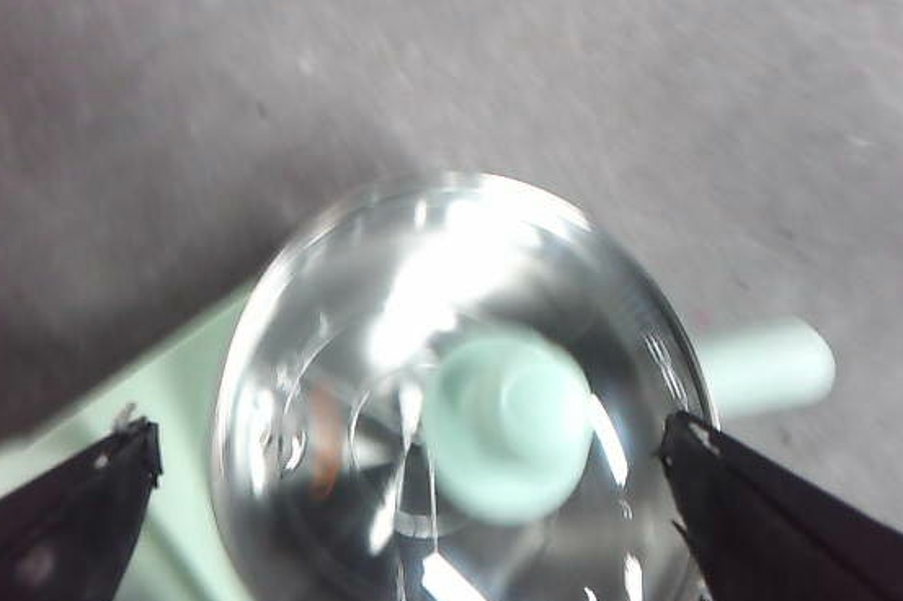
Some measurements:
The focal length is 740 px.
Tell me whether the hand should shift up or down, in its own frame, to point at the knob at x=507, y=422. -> down
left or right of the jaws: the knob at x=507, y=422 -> right
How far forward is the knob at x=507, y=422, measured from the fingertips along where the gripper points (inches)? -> 2.0 inches
